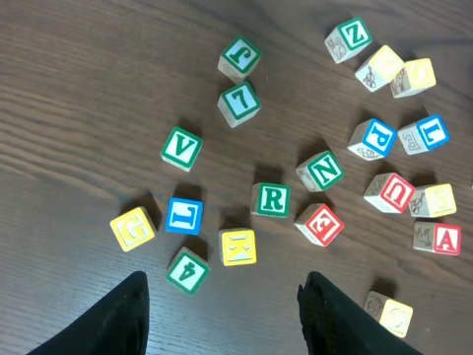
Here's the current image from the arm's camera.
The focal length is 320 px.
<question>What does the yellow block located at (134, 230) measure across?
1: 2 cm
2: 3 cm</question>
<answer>2</answer>
